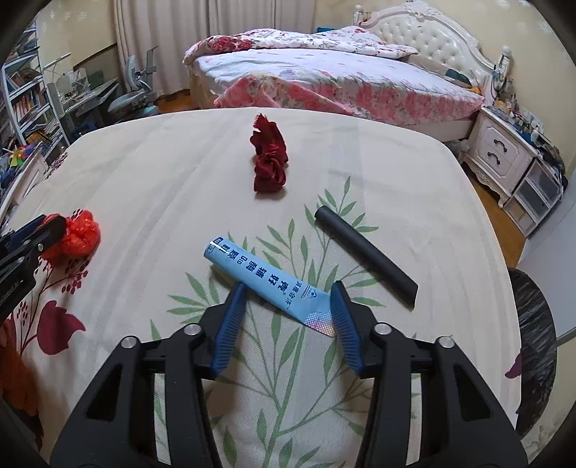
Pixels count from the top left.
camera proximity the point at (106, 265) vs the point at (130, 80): The point at (106, 265)
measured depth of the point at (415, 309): 12 cm
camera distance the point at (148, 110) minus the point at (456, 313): 150 cm
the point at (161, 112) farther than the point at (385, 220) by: 172 cm
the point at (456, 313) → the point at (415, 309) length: 4 cm
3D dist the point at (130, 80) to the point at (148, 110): 41 cm
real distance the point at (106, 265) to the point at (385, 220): 22 cm
